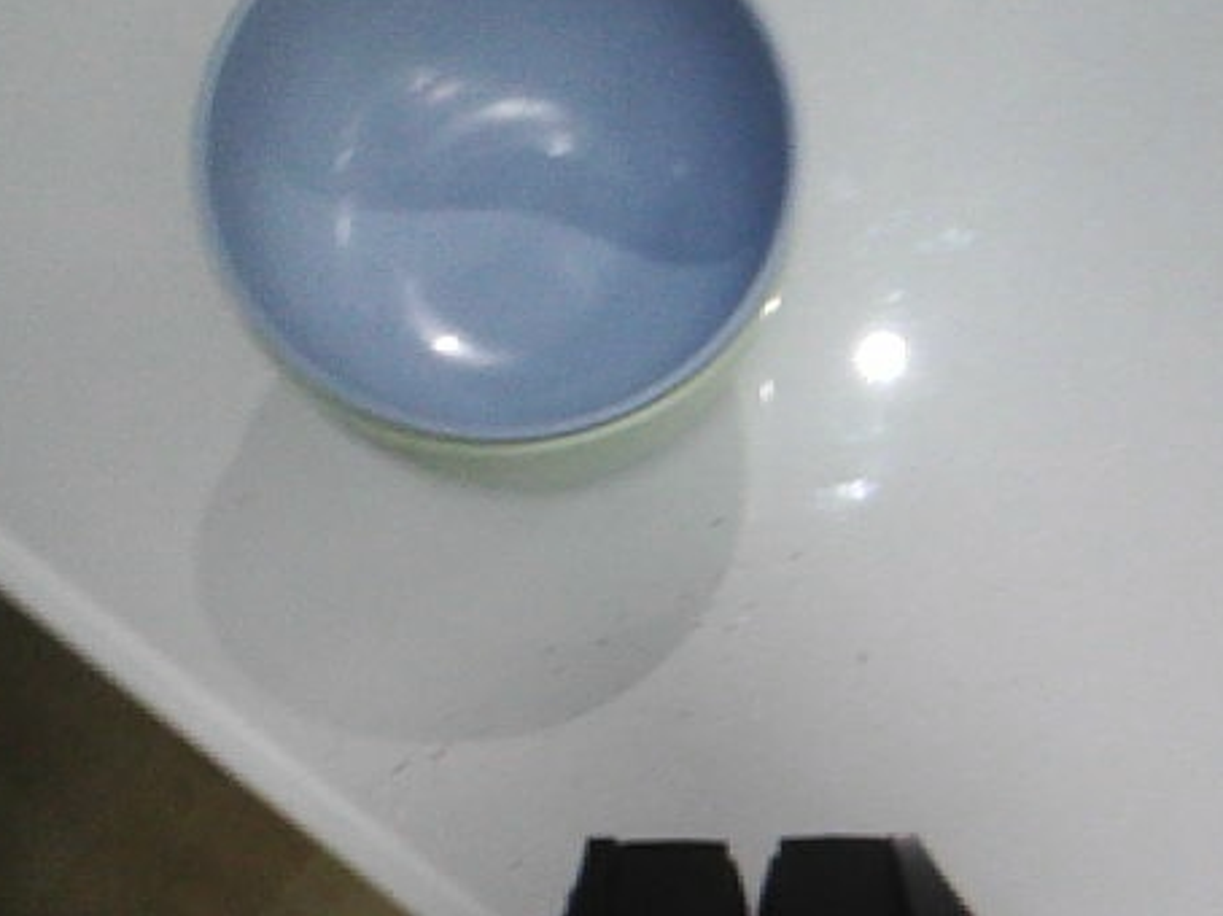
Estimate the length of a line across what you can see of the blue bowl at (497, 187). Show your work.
Actual size: about 13.1 cm
Edges: (206, 206), (785, 206)
Size in pixels = 785 - 206 = 579 px
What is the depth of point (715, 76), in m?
0.325
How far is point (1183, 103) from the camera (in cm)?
40.6
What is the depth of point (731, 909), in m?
0.102
